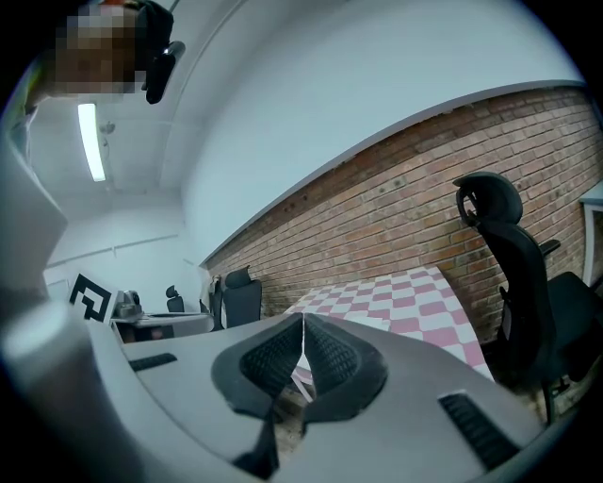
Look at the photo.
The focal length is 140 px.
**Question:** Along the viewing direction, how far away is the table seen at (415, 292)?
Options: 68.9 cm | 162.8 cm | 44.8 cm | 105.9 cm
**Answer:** 44.8 cm

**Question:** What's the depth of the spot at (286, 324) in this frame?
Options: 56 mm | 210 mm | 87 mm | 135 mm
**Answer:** 87 mm

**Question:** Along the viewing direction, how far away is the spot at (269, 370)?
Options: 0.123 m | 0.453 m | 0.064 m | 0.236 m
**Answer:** 0.064 m

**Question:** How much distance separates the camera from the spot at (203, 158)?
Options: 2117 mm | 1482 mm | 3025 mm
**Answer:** 1482 mm

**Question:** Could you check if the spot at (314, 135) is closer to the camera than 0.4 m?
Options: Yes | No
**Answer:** No

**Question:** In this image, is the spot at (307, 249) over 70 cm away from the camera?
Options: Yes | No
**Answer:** Yes

